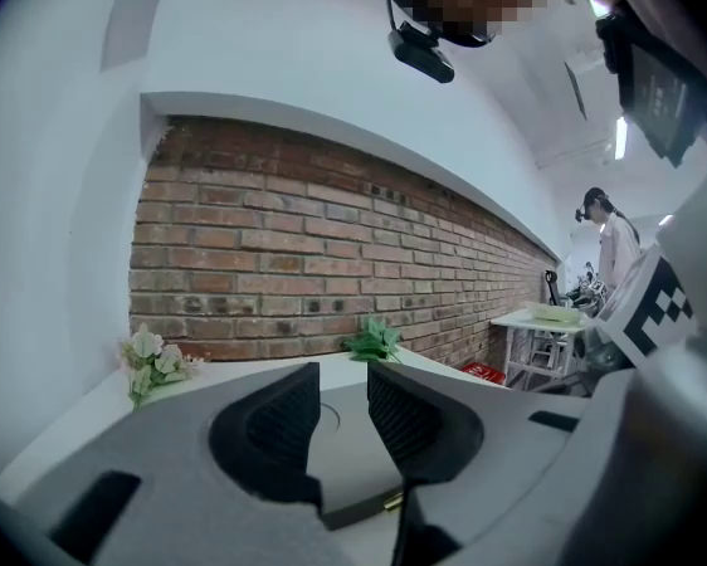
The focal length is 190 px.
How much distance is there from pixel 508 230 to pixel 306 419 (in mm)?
1878

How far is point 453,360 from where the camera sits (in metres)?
0.88

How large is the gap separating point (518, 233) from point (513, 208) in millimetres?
640

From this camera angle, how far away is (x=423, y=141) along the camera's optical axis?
57.0cm

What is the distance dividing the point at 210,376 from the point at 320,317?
32.0 cm

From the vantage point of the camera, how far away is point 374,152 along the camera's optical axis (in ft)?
1.87

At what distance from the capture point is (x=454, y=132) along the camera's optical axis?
2.267 ft

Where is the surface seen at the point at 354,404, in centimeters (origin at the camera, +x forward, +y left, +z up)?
(25.1, -0.2, -17.6)

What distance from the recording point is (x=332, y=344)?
56.6 centimetres

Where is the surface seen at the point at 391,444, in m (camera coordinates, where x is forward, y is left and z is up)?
(0.078, -0.019, -0.080)

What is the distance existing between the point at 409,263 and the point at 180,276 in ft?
2.43

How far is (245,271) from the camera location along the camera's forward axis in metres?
0.45

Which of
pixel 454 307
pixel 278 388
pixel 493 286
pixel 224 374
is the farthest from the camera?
pixel 493 286

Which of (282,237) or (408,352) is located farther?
(408,352)

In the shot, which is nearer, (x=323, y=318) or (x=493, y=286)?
(x=323, y=318)

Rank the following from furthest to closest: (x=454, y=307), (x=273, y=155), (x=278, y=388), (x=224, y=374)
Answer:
(x=454, y=307) → (x=273, y=155) → (x=224, y=374) → (x=278, y=388)

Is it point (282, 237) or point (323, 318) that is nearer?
point (282, 237)

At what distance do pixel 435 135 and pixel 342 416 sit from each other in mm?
936

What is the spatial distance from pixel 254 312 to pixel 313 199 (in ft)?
1.22

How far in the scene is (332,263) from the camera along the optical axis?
1.865 feet

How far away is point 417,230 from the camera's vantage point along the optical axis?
748 mm

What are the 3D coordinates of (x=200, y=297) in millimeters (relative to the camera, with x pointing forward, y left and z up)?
(393, 379, -41)

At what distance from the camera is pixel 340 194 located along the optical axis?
0.58 meters
